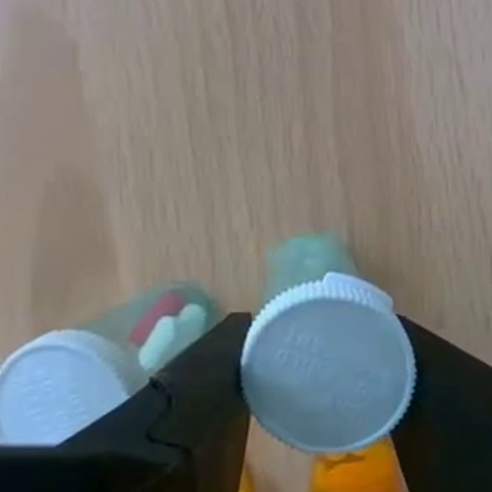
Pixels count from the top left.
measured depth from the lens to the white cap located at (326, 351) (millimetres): 81
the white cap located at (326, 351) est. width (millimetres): 26
